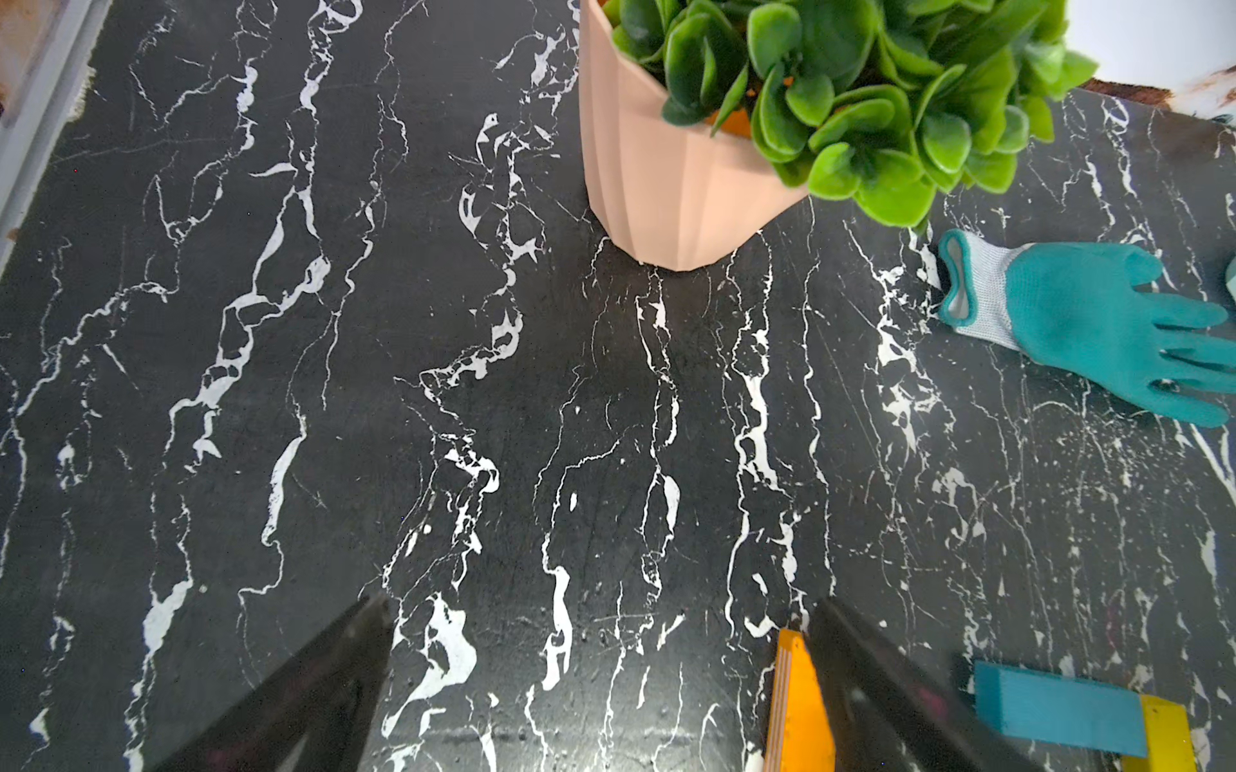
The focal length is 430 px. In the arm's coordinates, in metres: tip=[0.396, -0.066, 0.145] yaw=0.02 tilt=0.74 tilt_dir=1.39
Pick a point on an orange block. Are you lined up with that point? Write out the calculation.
Orange block: at (800, 735)
Going straight down, the gripper lands at: (559, 551)
Offset right in the image ≈ 0.117 m
Offset up in the image ≈ -0.080 m
Image right, in the arm's axes = (cos(yaw), sin(yaw)) = (cos(0.02), sin(0.02)) = (1.000, 0.020)
Image up, in the arm's axes = (-sin(yaw), cos(yaw)) = (-0.020, 1.000)
Move = offset right * image right + offset up * image up = 0.117 * (1.000, 0.020) + (-0.080) * (-0.020, 1.000) = (0.119, -0.078) m
Goal = tip + move = (0.396, -0.066) + (0.119, -0.078) = (0.515, -0.144) m
Distance to move = sqrt(0.119^2 + (-0.078)^2) = 0.142 m
Lined up (within 0.02 m)? 0.142 >= 0.02, so no
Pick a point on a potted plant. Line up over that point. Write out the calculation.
Potted plant: at (749, 105)
Going straight down, the gripper lands at: (559, 551)
Offset right in the image ≈ 0.044 m
Offset up in the image ≈ 0.132 m
Image right, in the arm's axes = (cos(yaw), sin(yaw)) = (cos(0.02), sin(0.02)) = (1.000, 0.020)
Image up, in the arm's axes = (-sin(yaw), cos(yaw)) = (-0.020, 1.000)
Move = offset right * image right + offset up * image up = 0.044 * (1.000, 0.020) + 0.132 * (-0.020, 1.000) = (0.041, 0.133) m
Goal = tip + move = (0.396, -0.066) + (0.041, 0.133) = (0.437, 0.067) m
Distance to move = sqrt(0.041^2 + 0.133^2) = 0.139 m
Lined up to begin with (within 0.02 m)? 0.139 >= 0.02, so no
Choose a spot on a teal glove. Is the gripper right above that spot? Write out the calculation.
Teal glove: at (1053, 301)
Going straight down, the gripper lands at: (559, 551)
Offset right in the image ≈ 0.314 m
Offset up in the image ≈ 0.139 m
Image right, in the arm's axes = (cos(yaw), sin(yaw)) = (cos(0.02), sin(0.02)) = (1.000, 0.020)
Image up, in the arm's axes = (-sin(yaw), cos(yaw)) = (-0.020, 1.000)
Move = offset right * image right + offset up * image up = 0.314 * (1.000, 0.020) + 0.139 * (-0.020, 1.000) = (0.311, 0.145) m
Goal = tip + move = (0.396, -0.066) + (0.311, 0.145) = (0.707, 0.079) m
Distance to move = sqrt(0.311^2 + 0.145^2) = 0.343 m
Lined up (within 0.02 m)? 0.343 >= 0.02, so no
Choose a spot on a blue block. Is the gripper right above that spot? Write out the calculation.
Blue block: at (1036, 706)
Going straight down, the gripper lands at: (559, 551)
Offset right in the image ≈ 0.253 m
Offset up in the image ≈ -0.076 m
Image right, in the arm's axes = (cos(yaw), sin(yaw)) = (cos(0.02), sin(0.02)) = (1.000, 0.020)
Image up, in the arm's axes = (-sin(yaw), cos(yaw)) = (-0.020, 1.000)
Move = offset right * image right + offset up * image up = 0.253 * (1.000, 0.020) + (-0.076) * (-0.020, 1.000) = (0.255, -0.071) m
Goal = tip + move = (0.396, -0.066) + (0.255, -0.071) = (0.651, -0.137) m
Distance to move = sqrt(0.255^2 + (-0.071)^2) = 0.265 m
Lined up (within 0.02 m)? 0.265 >= 0.02, so no
